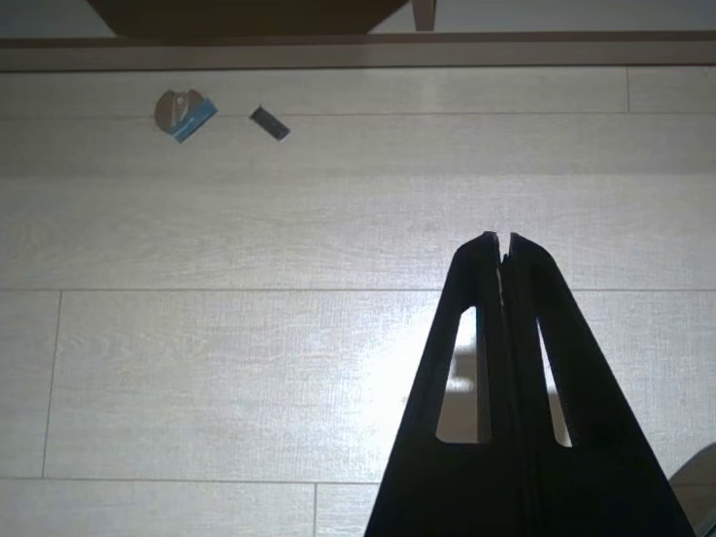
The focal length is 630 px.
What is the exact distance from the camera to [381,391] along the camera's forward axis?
656 millimetres

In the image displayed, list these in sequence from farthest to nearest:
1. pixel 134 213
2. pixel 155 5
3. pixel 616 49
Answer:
pixel 134 213
pixel 155 5
pixel 616 49

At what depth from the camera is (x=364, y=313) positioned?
0.675m

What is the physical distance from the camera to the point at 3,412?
2.372 feet

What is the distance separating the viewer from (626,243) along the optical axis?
0.642 metres

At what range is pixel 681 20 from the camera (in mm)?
597

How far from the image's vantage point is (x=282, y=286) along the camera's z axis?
0.695m

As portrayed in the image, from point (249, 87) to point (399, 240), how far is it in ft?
0.813

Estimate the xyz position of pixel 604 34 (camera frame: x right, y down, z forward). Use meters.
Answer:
(0.249, -0.237, 0.615)

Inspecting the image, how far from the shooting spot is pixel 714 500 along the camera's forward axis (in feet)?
1.904

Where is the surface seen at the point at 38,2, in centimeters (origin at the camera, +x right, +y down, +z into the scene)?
(-32.8, -27.7, 71.5)

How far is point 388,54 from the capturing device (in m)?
0.690

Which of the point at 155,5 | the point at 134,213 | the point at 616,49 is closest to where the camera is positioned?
the point at 616,49

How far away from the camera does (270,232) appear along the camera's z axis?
0.709m

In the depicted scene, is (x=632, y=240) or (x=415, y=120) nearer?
(x=632, y=240)

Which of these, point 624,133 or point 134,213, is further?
point 134,213

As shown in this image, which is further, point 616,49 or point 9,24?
point 9,24

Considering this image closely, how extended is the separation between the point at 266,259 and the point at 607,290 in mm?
365

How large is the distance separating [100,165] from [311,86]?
0.252 metres

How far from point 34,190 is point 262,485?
41.8 centimetres

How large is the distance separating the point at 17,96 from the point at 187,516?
1.678ft

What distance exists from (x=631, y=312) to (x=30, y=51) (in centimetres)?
69.4

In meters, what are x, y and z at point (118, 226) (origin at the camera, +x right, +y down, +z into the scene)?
(-0.259, -0.045, 0.739)
